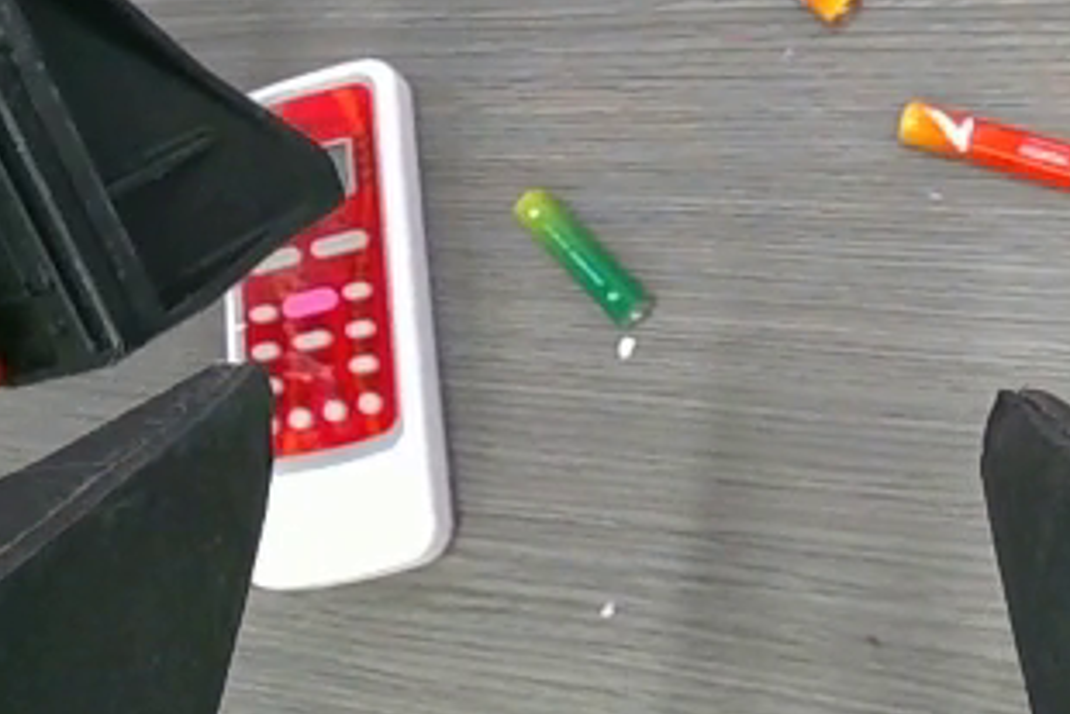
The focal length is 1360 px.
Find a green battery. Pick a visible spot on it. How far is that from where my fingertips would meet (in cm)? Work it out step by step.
Where the fingertips would meet: pixel (622, 417), depth ≈ 14.9 cm
Green battery: pixel (547, 219), depth ≈ 33.4 cm
Ahead = object depth − fingertip depth = 33.4 − 14.9 = 18.5 cm
Right of the fingertips ≈ -2.2 cm
Down from the fingertips ≈ -2.7 cm
Total distance = √(ahead² + right² + down²) = √(18.5² + (-2.2)² + (-2.7)²) = 18.8 cm
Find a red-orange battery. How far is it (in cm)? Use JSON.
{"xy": [944, 132], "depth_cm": 30.9}
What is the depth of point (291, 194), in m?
0.27
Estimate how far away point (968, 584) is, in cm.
29.0
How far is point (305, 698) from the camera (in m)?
0.33
